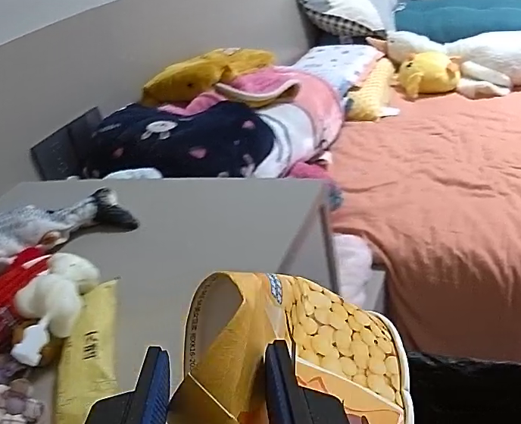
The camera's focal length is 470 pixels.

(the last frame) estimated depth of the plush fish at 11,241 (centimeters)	42.1
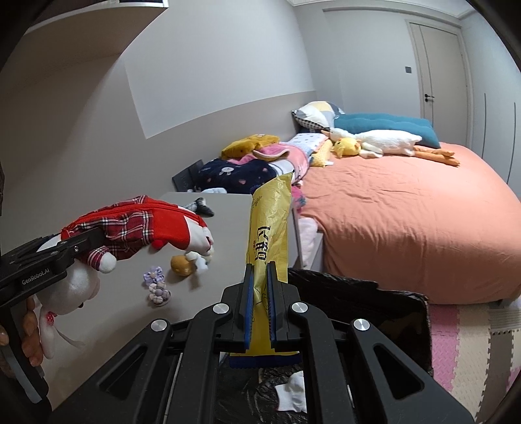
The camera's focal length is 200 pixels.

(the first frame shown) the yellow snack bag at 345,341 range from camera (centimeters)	14.8
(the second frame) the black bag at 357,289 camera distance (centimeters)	31.9
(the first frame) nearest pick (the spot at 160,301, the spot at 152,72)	spot at 160,301
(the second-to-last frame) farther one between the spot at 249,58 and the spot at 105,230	spot at 249,58
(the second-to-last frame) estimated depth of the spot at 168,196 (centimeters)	50.1
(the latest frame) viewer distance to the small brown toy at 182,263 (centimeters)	31.1
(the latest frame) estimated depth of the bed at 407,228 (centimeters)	66.0
